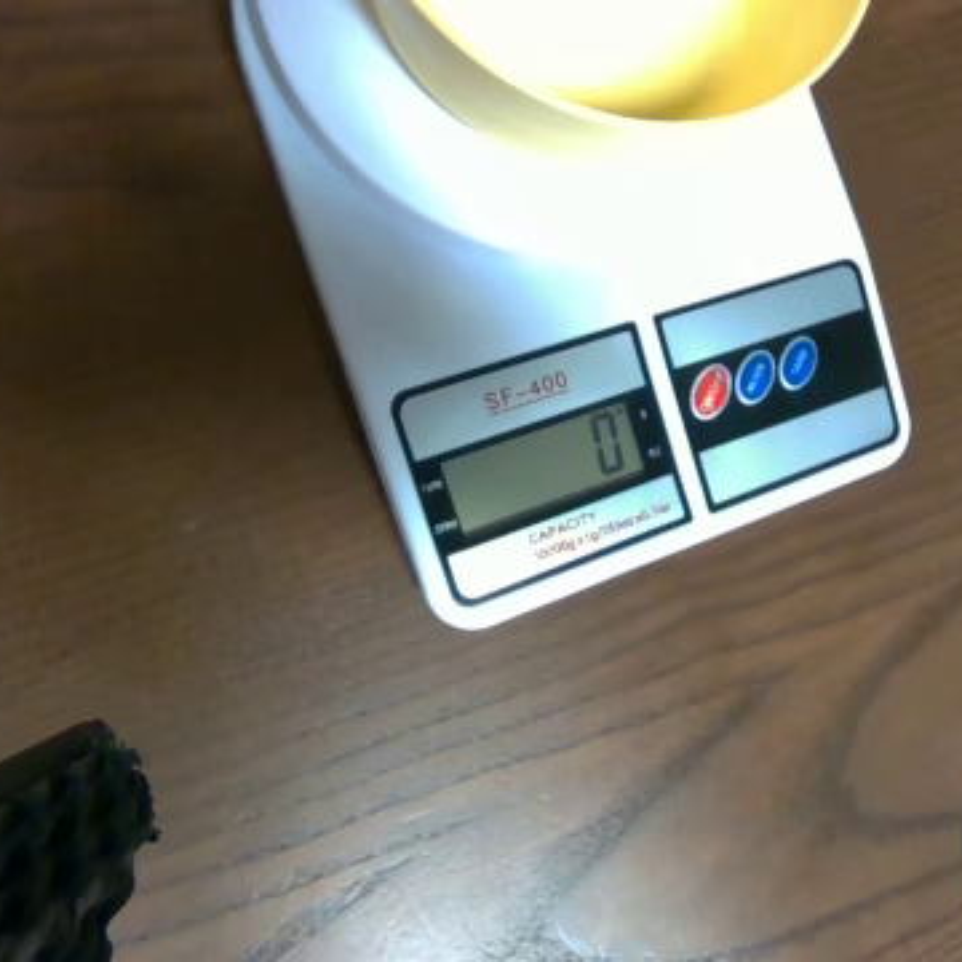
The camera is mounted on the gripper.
Given the display, is the scale @ <602, 305> down or up from it in the picture?
up
Is the display too wide for the jaws at an opening of 9mm? Answer yes or no.
yes
